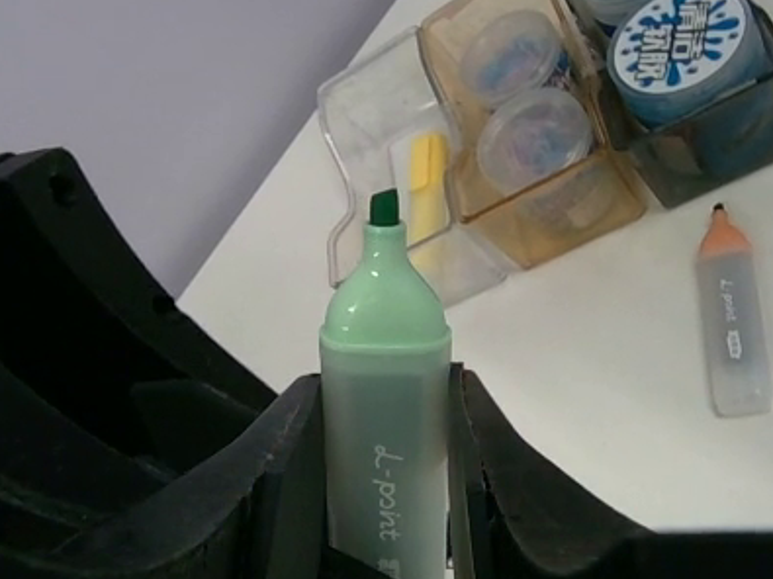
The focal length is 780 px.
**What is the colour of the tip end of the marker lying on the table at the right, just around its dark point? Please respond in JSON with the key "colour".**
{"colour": "orange"}

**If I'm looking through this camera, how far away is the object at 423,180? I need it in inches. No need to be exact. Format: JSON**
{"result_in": 19}

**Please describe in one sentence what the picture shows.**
The picture shows a black gripper above a white surface on which there are translucent containers, small lidded jars and markers.

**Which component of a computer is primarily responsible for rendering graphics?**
The graphics processing unit (GPU)

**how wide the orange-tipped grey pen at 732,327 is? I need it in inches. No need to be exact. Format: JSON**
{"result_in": 1}

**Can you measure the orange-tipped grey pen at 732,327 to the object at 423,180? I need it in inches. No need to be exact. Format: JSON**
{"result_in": 8}

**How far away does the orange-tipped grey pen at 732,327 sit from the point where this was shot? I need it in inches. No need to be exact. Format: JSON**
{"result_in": 13}

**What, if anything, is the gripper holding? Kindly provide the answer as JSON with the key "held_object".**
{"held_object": "green marker"}

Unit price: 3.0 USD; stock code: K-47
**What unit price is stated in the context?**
3.0 USD

